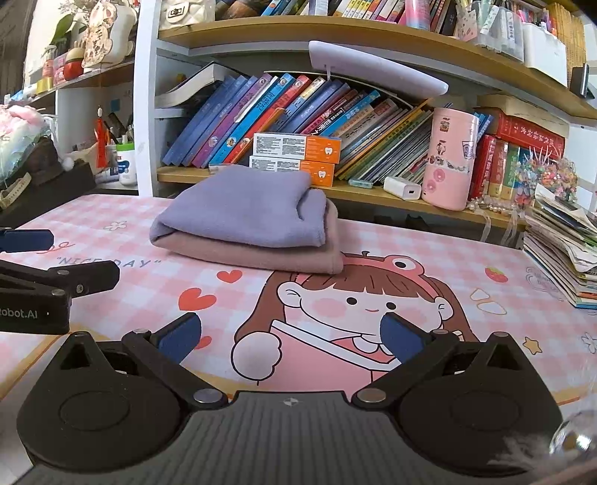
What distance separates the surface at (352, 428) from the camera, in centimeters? About 4.4 centimeters from the camera.
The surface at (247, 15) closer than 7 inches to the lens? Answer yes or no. No
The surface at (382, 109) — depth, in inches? Roughly 17.1 inches.
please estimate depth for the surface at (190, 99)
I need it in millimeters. That's 449 millimeters.
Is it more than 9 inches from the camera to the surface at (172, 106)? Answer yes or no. Yes
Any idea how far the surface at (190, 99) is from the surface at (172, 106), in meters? About 0.041 meters.
